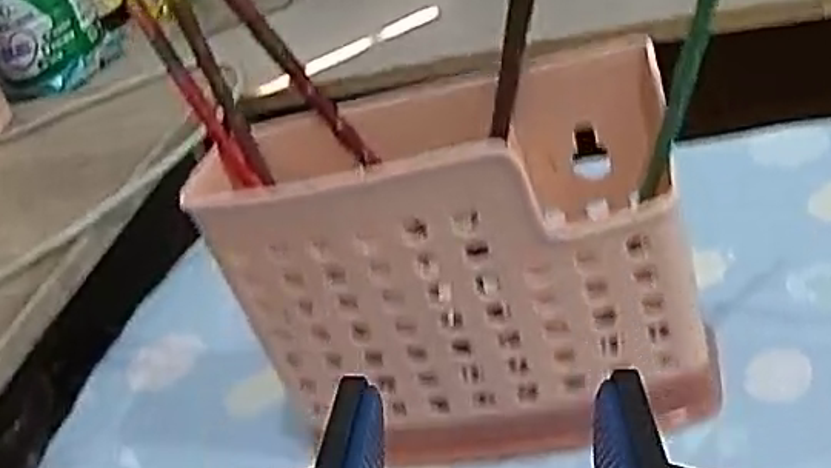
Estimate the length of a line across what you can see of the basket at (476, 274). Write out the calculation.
Actual span ≈ 15.8 cm
Edges: (410, 89), (487, 458)
Span in the image = √((487 - 410)² + (458 - 89)²) = 377 px
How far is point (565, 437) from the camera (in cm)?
38.7
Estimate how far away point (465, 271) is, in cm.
34.9
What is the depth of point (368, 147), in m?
0.394
